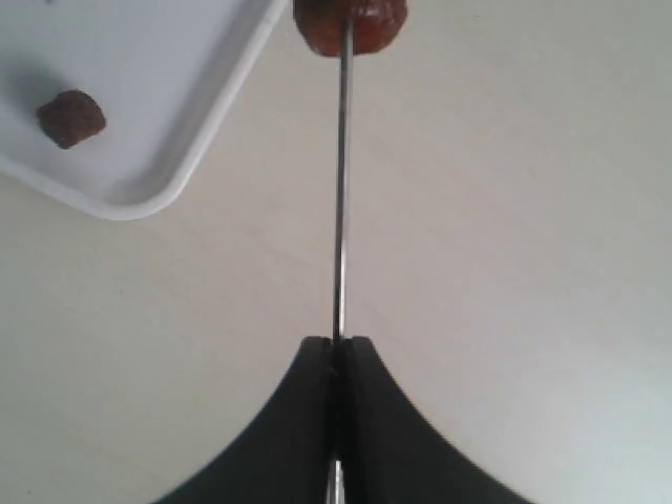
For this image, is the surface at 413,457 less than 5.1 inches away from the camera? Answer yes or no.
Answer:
yes
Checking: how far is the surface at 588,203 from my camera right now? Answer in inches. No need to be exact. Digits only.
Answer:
11
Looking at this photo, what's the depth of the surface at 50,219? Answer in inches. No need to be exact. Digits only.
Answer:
9
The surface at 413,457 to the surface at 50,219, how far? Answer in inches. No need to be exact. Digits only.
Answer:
9
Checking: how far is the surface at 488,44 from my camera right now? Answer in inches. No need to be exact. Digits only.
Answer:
11
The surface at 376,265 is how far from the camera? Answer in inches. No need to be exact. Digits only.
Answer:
10
